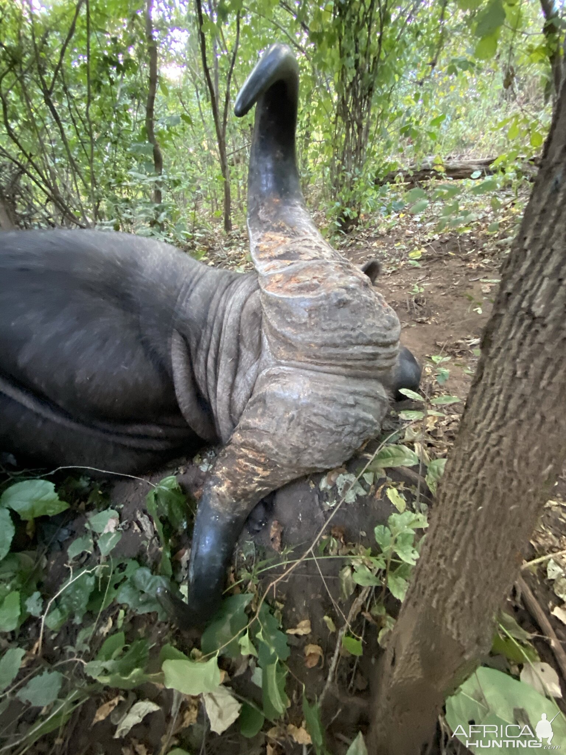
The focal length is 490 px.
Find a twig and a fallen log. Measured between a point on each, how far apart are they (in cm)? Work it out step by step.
Twig: at (339, 639), depth ~ 76.1 cm
Fallen log: at (453, 170), depth ~ 275.6 cm
Difference in the image plane ~ 177.7 cm
Depth difference = 275.6 - 76.1 = 199.5 cm
Distance = sqrt(difference in the image plane**2 + depth difference**2) = sqrt(177.7**2 + 199.5**2) = 267.2 cm
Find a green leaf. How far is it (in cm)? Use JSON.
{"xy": [120, 663], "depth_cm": 78.1}
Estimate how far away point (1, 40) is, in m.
1.715
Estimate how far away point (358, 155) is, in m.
2.278
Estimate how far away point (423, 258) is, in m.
2.005
